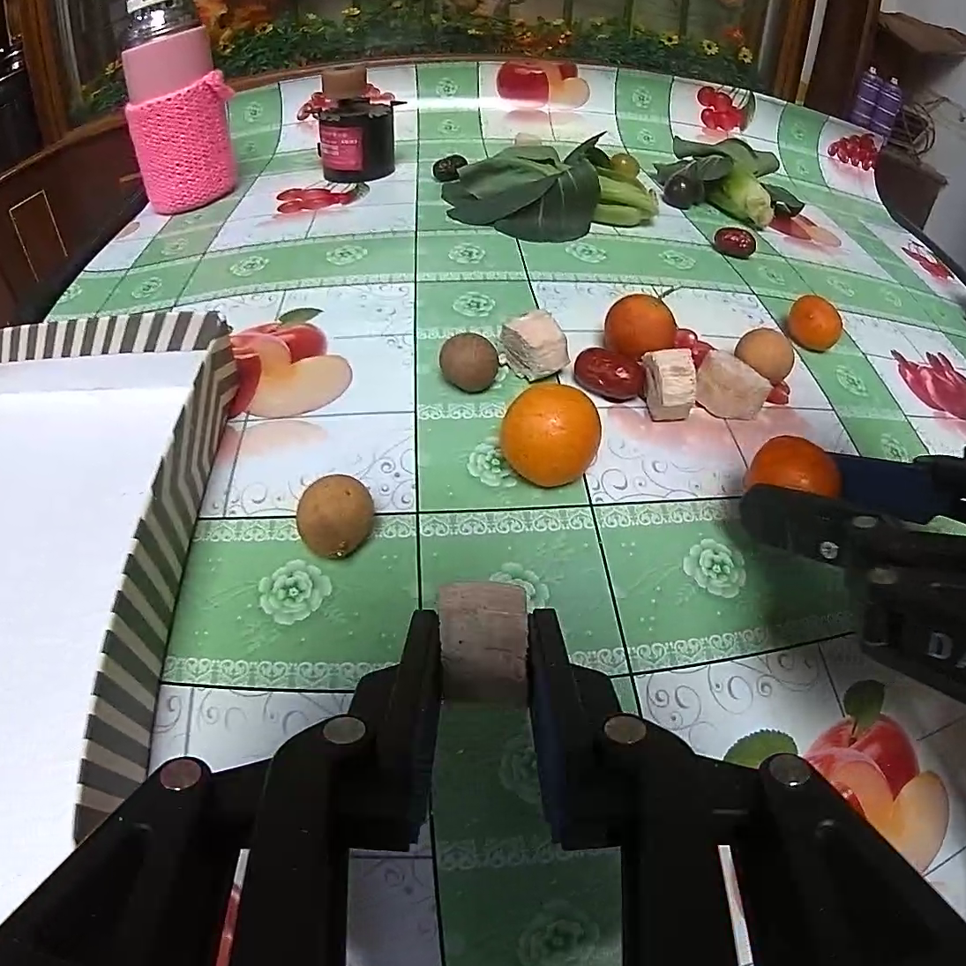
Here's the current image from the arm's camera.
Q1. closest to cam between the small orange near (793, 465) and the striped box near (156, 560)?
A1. Pretty sure it's the striped box.

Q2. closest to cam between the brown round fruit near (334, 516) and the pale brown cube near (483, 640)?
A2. Pretty sure it's the pale brown cube.

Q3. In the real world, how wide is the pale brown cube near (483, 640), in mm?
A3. It's about 17 mm across.

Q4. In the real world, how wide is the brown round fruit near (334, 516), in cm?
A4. I'd say 2.3 cm.

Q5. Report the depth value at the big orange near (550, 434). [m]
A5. 0.167 m.

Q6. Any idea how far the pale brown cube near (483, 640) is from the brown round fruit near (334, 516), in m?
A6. Around 0.068 m.

